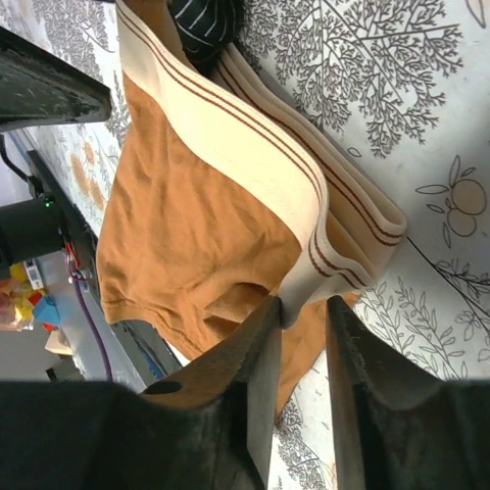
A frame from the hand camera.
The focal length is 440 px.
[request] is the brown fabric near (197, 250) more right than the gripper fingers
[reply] No
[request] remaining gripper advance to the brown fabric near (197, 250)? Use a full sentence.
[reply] The axial distance from the jaws to the brown fabric near (197, 250) is 2.4 inches.
